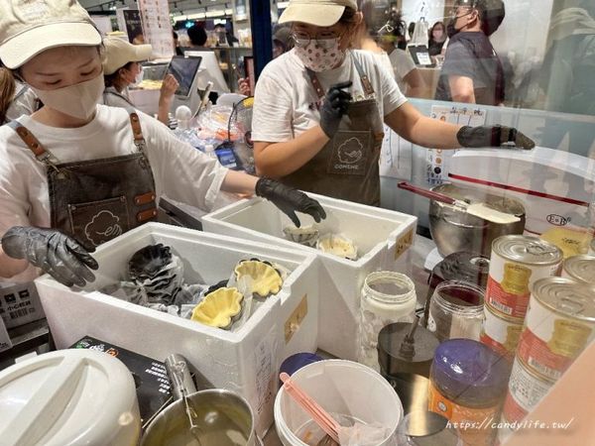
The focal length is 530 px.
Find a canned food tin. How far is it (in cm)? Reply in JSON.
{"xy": [519, 272], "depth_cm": 75.7}
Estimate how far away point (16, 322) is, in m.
1.13
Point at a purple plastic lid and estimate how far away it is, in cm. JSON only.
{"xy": [470, 372], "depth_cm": 76.3}
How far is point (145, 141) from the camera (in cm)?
138.5
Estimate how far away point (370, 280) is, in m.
0.99
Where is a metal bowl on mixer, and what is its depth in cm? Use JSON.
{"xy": [468, 225], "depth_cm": 122.7}
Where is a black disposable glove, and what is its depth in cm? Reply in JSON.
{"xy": [493, 137], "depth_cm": 136.7}
